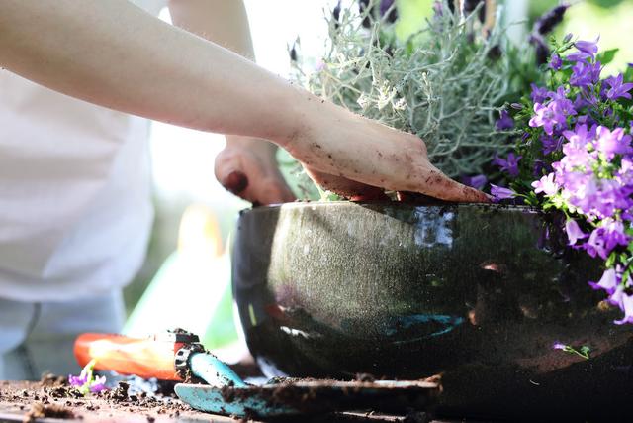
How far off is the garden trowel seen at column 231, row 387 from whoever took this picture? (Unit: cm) Approximately 73.5 cm
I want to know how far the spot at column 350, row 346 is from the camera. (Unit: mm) Approximately 812 mm
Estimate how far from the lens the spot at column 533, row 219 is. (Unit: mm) Approximately 764 mm
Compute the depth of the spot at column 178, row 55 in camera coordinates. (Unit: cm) Approximately 76.4 cm
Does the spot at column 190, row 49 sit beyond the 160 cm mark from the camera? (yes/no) No
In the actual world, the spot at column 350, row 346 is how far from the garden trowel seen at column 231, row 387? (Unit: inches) Approximately 4.6 in
